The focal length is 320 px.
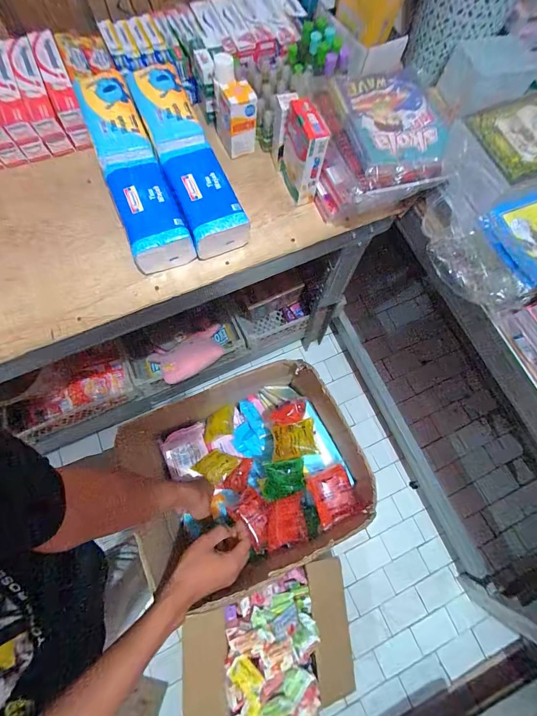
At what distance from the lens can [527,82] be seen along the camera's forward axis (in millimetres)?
694

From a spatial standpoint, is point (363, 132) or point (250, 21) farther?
point (250, 21)

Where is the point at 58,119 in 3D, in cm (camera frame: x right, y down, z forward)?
(-39.2, -44.6, 59.9)

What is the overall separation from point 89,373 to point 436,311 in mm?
1384

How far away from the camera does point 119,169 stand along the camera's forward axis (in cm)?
55.1

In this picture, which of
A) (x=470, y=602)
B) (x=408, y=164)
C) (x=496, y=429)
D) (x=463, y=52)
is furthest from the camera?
(x=496, y=429)

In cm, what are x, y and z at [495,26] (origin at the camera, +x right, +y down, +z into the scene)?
(46.2, -67.7, 65.3)

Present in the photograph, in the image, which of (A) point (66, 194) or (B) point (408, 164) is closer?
(B) point (408, 164)

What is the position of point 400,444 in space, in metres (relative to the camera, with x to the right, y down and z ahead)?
(0.528, 0.349, 1.284)

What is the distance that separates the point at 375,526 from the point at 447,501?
0.293 m

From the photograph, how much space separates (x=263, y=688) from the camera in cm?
86.0

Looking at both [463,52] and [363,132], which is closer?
[363,132]

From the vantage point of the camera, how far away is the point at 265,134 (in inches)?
26.28

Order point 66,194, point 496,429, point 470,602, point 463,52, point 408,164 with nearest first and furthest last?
point 408,164, point 66,194, point 463,52, point 470,602, point 496,429

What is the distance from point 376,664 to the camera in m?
1.068

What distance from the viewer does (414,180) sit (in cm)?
54.0

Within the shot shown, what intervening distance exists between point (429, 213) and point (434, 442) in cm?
100.7

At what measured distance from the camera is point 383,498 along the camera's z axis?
123.6 cm

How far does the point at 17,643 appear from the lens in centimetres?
30.9

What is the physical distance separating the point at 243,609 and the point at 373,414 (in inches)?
32.37

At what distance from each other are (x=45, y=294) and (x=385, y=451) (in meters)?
1.225

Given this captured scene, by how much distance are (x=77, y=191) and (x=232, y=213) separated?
0.329 metres

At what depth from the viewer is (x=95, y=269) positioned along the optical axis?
579 millimetres
